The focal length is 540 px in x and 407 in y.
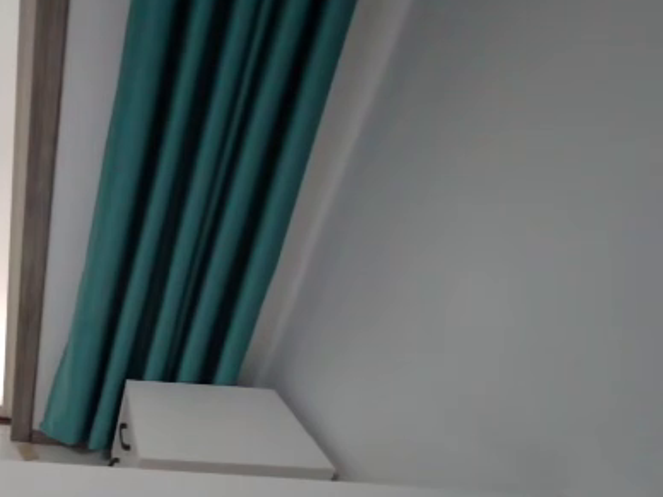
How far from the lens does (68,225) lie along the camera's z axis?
4.091 feet

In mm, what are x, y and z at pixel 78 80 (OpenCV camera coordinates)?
(-523, -493, 1183)

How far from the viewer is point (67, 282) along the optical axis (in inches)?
50.23

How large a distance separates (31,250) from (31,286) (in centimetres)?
13.4

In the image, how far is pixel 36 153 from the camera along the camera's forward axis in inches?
48.38

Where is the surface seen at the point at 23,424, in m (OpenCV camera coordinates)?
(-0.905, 0.712, 1.426)

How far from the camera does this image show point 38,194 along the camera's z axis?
1.251 metres

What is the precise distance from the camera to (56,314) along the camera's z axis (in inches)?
51.65

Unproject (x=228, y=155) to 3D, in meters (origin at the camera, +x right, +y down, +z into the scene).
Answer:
(-0.217, -0.265, 1.258)

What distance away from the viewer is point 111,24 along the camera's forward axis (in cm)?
114.4

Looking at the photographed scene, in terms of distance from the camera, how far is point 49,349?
1.337 m

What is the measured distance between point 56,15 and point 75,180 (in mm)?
417

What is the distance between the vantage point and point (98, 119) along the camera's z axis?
1188 millimetres

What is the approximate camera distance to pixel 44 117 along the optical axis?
47.66 inches
